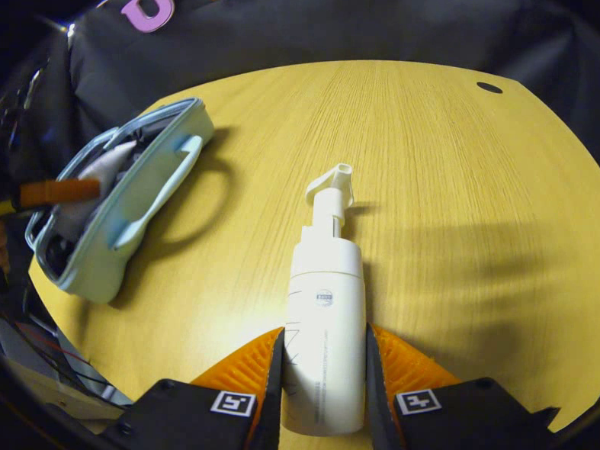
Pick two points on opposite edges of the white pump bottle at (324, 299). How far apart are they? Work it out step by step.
Actual size ≈ 4.3 cm
Edge pixels: (287, 299), (365, 300)
Size in pixels = √((365 − 287)² + (300 − 299)²) = 78 px
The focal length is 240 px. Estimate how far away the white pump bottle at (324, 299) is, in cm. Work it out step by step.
Depth = focal length × actual size ÷ size in pixels = 240 × 4.3 ÷ 78 = 13.2 cm
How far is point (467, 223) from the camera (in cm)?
18.2
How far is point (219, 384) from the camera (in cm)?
7.5
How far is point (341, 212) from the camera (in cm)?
16.6
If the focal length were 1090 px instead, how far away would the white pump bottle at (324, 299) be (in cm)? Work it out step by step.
Depth = focal length × actual size ÷ size in pixels = 1090 × 4.3 ÷ 78 = 60.1 cm
